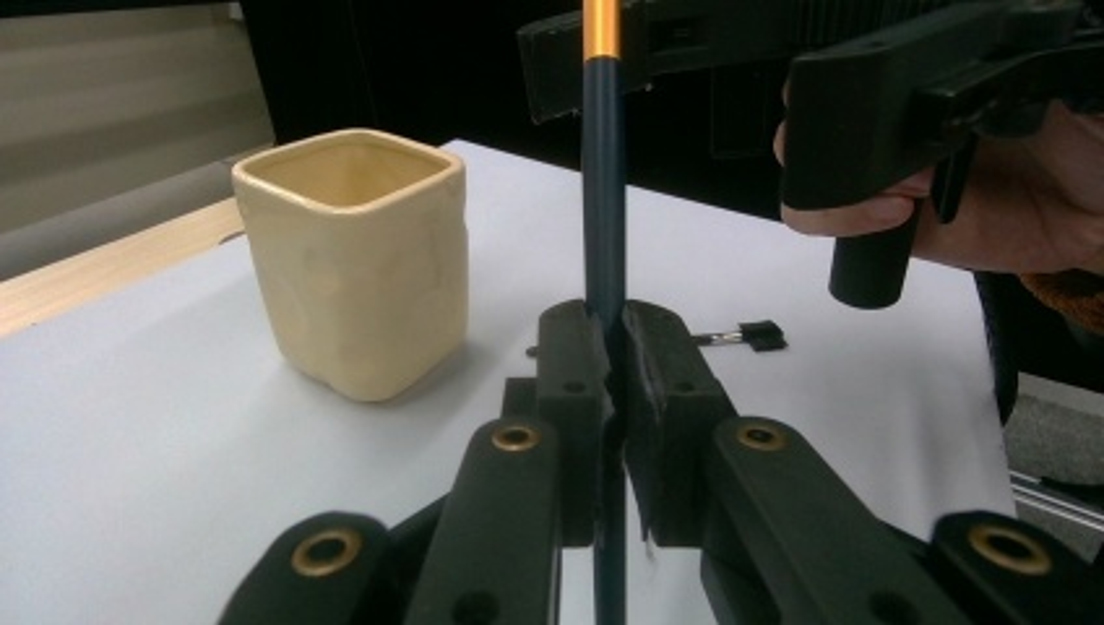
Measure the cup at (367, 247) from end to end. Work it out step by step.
Physical size ≈ 13.3 cm
Edge pixels: (337, 133), (403, 385)
Apparent size = √((403 − 337)² + (385 − 133)²) = 260 px
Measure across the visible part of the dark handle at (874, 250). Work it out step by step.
Physical size ≈ 2.3 cm
Edge pixels: (836, 242), (907, 258)
Apparent size = √((907 − 836)² + (258 − 242)²) = 73 px
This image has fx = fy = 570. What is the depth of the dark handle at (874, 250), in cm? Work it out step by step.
Depth = focal length × physical size ÷ apparent size = 570 × 2.3 ÷ 73 = 18.0 cm
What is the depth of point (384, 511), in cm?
23.8
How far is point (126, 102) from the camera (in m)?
1.281
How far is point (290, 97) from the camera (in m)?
1.237
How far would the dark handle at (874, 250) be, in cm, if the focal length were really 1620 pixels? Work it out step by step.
Depth = focal length × physical size ÷ apparent size = 1620 × 2.3 ÷ 73 = 51.0 cm
